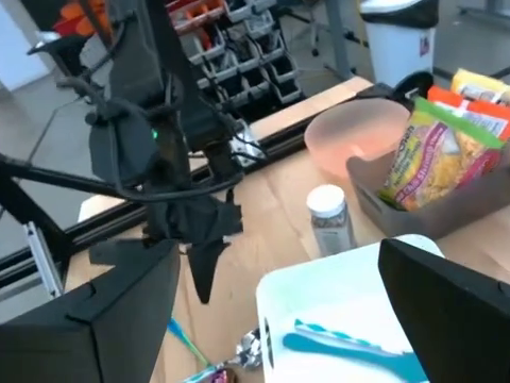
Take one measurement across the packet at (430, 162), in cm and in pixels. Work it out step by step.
Real size ≈ 9.9 cm
Edges: (398, 147), (468, 181)
Size in the image = √((468 - 398)² + (181 - 147)²) = 78 px
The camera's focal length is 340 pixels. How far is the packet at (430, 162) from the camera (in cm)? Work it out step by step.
Depth = focal length · real size / size in the image = 340 · 9.9 / 78 = 43.2 cm
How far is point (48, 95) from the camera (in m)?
4.857
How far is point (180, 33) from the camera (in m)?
1.989
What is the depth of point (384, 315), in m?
0.390
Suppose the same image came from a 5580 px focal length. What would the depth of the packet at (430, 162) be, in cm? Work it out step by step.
Depth = focal length · real size / size in the image = 5580 · 9.9 / 78 = 708.2 cm
